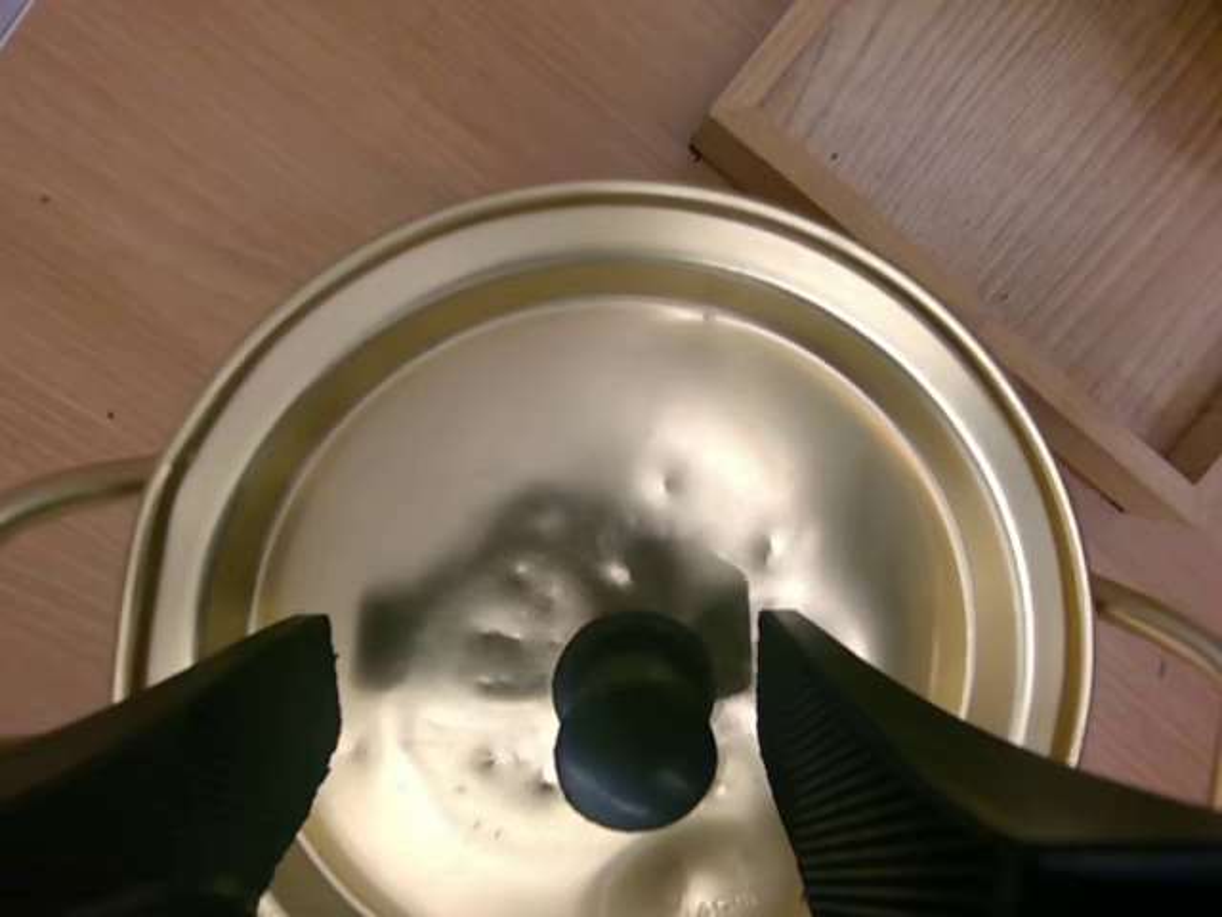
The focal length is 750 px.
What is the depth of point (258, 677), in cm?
9.4
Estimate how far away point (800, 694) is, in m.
0.098
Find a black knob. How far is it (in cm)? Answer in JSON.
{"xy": [634, 717], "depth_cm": 10.3}
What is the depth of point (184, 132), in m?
0.185
